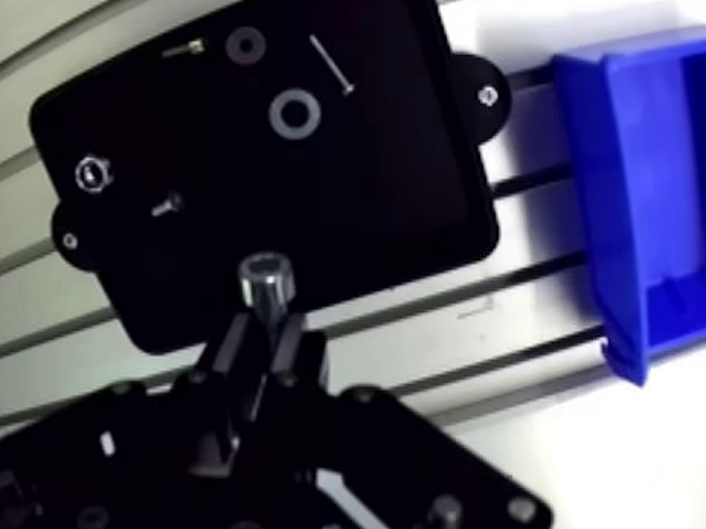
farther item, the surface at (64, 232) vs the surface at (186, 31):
surface at (64, 232)
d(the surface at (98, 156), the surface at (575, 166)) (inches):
9.2
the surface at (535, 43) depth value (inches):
9.9
